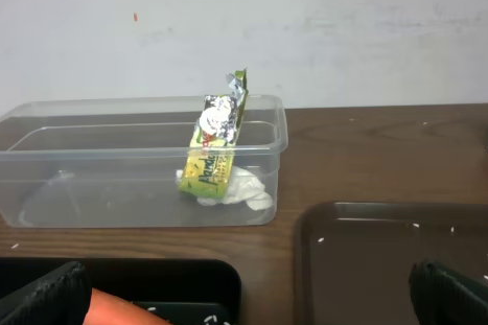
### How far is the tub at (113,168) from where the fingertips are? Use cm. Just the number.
24.8

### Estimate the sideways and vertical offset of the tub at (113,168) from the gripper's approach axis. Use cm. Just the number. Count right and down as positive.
[-12.5, 7.2]

